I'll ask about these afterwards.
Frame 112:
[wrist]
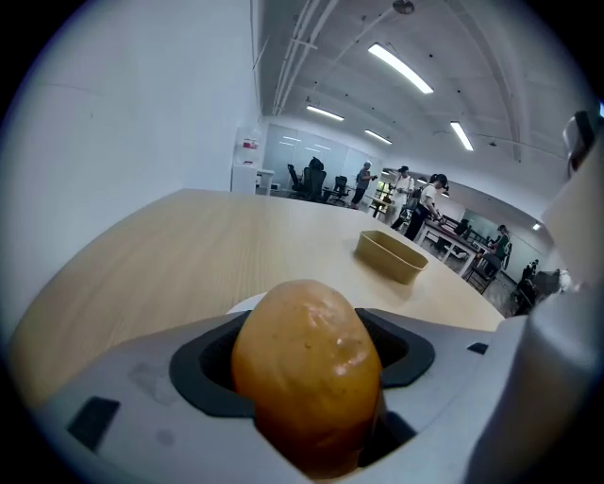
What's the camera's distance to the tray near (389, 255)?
25.7 centimeters
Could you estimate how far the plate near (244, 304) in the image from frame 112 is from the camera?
14.2 centimeters
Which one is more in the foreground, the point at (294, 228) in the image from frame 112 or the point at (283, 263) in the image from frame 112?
the point at (283, 263) in the image from frame 112
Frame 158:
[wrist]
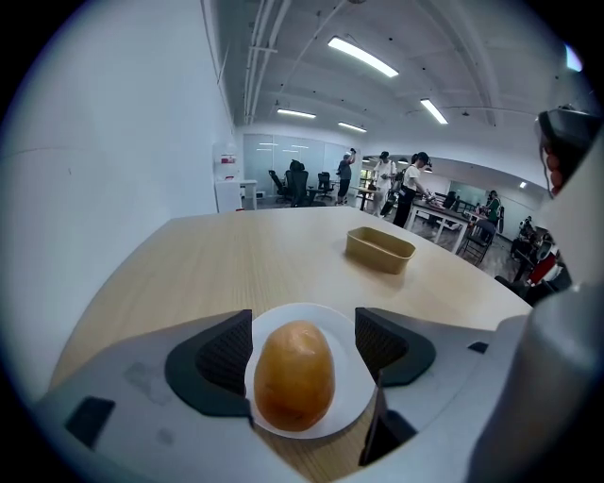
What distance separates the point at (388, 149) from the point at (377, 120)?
120.4 centimeters
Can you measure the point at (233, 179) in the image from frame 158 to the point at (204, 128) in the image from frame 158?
66.9 centimeters
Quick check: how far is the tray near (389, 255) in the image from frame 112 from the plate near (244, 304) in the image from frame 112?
26.5 centimeters
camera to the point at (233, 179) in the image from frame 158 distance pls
152.0 centimeters
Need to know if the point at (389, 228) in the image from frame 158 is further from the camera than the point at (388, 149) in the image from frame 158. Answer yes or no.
no
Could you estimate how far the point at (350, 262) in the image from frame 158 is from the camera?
30.9 centimeters
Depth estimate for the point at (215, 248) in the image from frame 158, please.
33.0 centimeters
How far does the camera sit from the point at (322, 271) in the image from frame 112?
23.9 centimeters
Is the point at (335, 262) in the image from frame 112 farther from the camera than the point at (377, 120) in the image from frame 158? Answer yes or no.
no
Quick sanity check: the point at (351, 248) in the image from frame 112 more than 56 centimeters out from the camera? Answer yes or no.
no
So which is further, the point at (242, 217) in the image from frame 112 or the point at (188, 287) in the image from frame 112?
the point at (242, 217) in the image from frame 112
